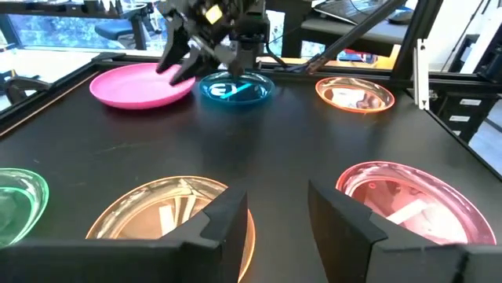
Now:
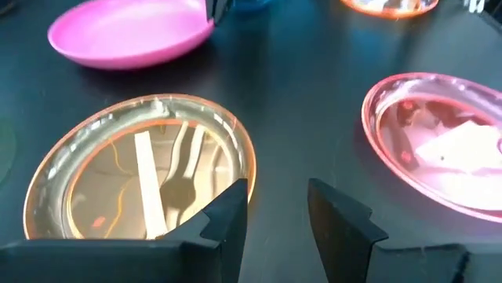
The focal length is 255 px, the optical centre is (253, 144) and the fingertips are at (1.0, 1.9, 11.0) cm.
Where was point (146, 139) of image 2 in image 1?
[168, 210]
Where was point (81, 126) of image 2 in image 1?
[125, 196]
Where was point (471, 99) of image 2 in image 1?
[416, 181]
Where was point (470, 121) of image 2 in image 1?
[418, 196]
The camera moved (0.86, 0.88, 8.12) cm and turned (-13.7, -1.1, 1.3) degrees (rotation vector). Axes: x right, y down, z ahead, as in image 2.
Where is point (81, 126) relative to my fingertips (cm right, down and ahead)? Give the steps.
Match in image 1: (125, 196)
Lens distortion: small
Corrected for the turn = (125, 196) rotated by (13.7, 1.1, -1.3) degrees = (134, 137)
Shift in x = 134 − 81 = 53 px
Pixels from centre = 134 − 253 = -119 px
Depth = (focal length × move right − pixels from centre × move ahead) / shift = (255 × 0.86 − (-119) × 8.12) / 53 = (219.3 − (-966.28)) / 53 = 1185.58 / 53 = 22.4 cm
Right of the camera ≈ -15.3 cm
Down from the camera ≈ -1.6 cm
From the fingertips = (right, down, depth) − fingertips = (-15.3, -1.6, 22.4) − (1.0, 1.9, 11.0) = (-16.3, -3.5, 11.4) cm
Between the fingers? no
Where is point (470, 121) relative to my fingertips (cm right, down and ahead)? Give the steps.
Match in image 1: (418, 196)
Lens distortion: small
Corrected for the turn = (418, 196) rotated by (13.7, 1.1, -1.3) degrees = (422, 131)
Shift in x = 422 − 470 = -48 px
Pixels from centre = 422 − 253 = 169 px
Depth = (focal length × move right − pixels from centre × move ahead) / shift = (255 × 0.86 − 169 × 8.12) / (-48) = (219.3 − 1372.28) / (-48) = -1152.98 / (-48) = 24.0 cm
Right of the camera ≈ 20.7 cm
Down from the camera ≈ -2.2 cm
From the fingertips = (right, down, depth) − fingertips = (20.7, -2.2, 24.0) − (1.0, 1.9, 11.0) = (19.7, -4.1, 13.0) cm
Between the fingers? no
